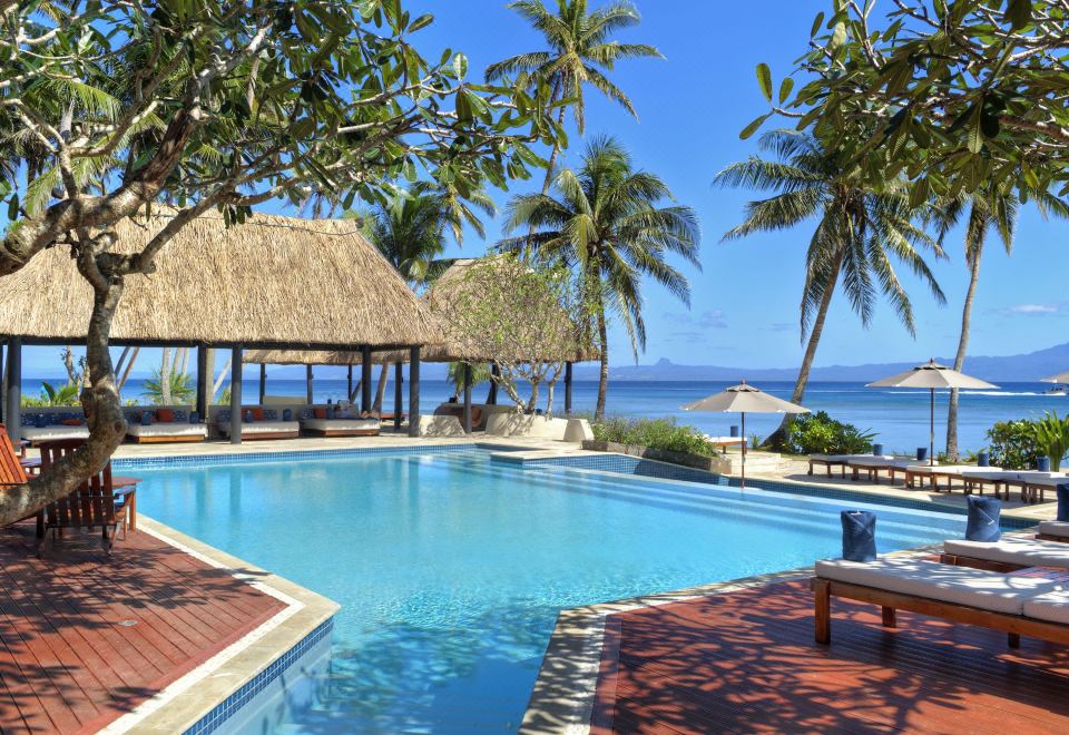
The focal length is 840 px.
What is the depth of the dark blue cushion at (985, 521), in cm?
528.1
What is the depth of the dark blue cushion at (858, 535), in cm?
444.9
